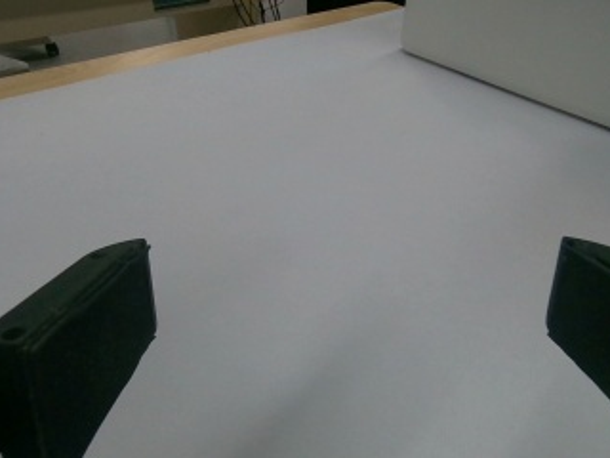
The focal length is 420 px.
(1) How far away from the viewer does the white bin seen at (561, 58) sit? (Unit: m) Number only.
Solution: 0.335
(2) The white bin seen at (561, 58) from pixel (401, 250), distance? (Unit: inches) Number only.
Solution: 9.7
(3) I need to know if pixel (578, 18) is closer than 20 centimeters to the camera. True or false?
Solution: False.
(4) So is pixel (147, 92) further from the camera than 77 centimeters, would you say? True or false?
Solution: False.
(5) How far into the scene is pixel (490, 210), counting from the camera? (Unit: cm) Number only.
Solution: 25.1
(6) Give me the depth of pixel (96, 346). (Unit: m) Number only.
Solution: 0.072
